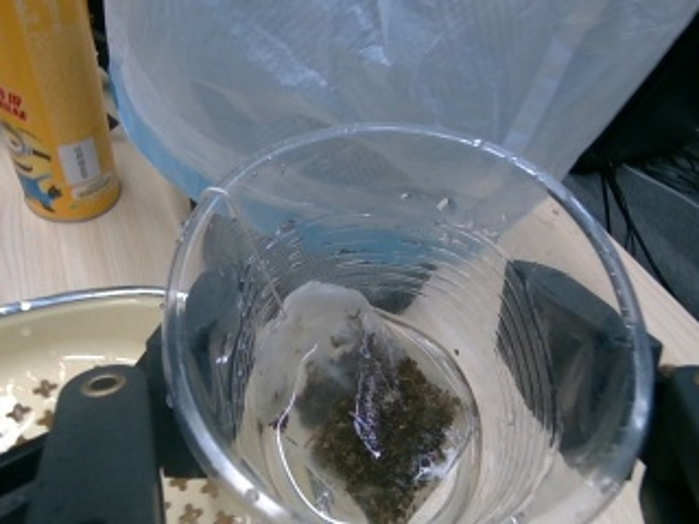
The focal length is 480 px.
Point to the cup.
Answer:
(398, 271)

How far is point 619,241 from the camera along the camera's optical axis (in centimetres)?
161.8

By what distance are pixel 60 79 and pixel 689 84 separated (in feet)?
6.288

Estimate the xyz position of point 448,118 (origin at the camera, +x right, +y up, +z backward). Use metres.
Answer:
(0.033, 0.048, -0.161)

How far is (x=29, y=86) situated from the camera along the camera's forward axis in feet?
0.876

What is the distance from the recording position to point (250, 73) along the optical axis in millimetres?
163

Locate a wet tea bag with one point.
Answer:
(365, 420)

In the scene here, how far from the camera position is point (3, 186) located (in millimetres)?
354

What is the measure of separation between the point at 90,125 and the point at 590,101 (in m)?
0.290

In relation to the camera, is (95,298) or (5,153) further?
(5,153)

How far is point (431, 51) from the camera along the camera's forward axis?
0.143m

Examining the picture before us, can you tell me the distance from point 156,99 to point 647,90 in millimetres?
1807

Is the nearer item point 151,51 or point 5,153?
point 151,51

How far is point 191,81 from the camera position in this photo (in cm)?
17.6

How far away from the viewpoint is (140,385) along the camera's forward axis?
68 mm

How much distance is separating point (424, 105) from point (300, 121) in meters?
0.046

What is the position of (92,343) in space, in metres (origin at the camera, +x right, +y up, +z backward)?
(-0.100, -0.032, -0.181)

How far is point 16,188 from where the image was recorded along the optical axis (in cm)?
35.6

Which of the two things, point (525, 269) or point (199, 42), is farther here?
point (199, 42)
